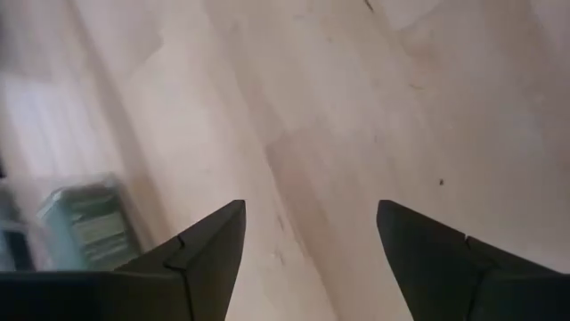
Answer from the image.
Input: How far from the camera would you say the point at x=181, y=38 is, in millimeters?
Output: It's 197 millimeters away.
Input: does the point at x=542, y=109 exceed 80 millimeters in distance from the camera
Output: yes
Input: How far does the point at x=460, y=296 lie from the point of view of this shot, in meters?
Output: About 0.065 meters from the camera.
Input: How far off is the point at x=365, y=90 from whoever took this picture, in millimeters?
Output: Depth: 144 millimeters.
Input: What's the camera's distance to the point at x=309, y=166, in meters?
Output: The depth is 0.163 meters.
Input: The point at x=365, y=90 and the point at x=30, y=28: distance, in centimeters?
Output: Straight line: 34.8 centimeters.
